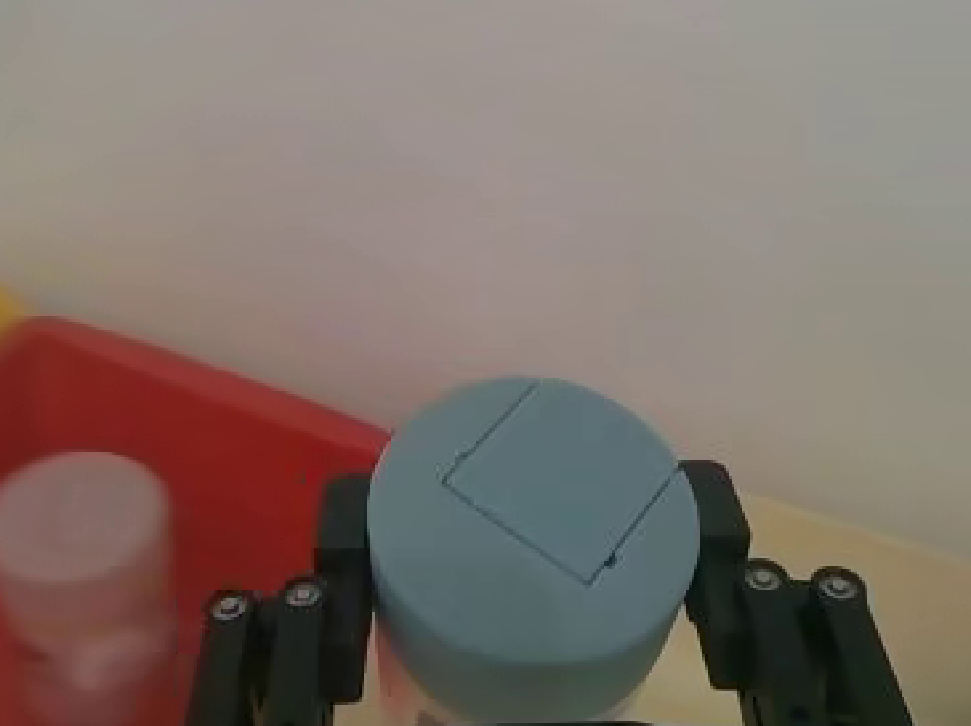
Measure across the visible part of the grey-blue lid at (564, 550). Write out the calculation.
Real size ≈ 4.7 cm
Endpoints: (371, 550), (698, 550)
Size in pixels = 698 - 371 = 327 px
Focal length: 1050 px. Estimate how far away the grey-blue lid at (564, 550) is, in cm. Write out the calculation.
Depth = focal length * real size / size in pixels = 1050 * 4.7 / 327 = 15.1 cm
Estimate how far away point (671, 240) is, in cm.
37.6
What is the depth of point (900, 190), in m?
0.330
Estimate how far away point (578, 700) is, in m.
0.146
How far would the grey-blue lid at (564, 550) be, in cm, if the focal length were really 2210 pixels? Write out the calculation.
Depth = focal length * real size / size in pixels = 2210 * 4.7 / 327 = 31.8 cm
